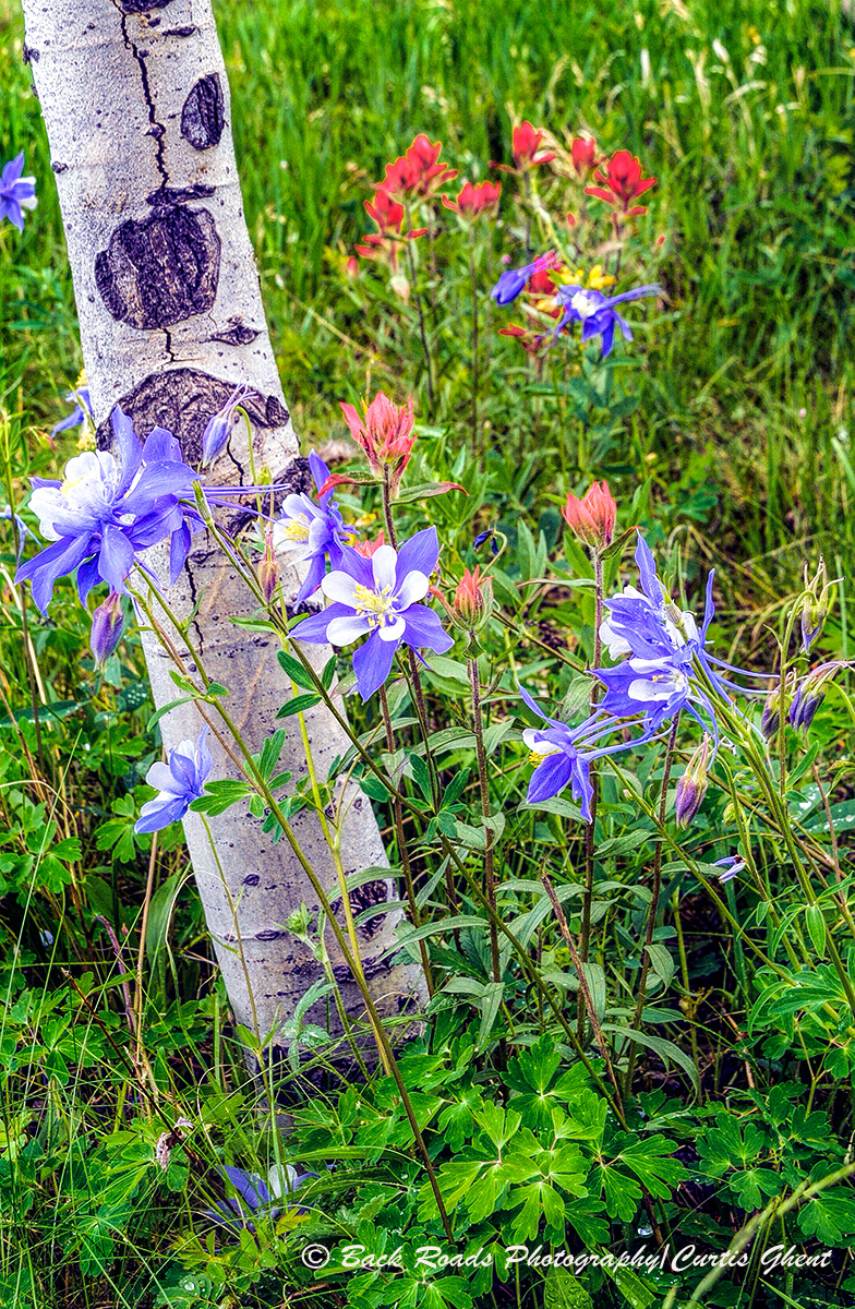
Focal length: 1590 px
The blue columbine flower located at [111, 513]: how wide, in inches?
Roughly 2.8 in.
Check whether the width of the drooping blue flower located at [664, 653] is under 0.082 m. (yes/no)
Yes.
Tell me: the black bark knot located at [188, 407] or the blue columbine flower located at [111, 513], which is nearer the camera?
Pretty sure it's the blue columbine flower.
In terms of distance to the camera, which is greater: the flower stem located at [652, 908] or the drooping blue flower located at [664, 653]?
The flower stem, I'd say.
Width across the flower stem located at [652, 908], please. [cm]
I'd say 0.3 cm.
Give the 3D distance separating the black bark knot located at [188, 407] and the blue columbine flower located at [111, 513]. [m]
Around 0.144 m, point to point.
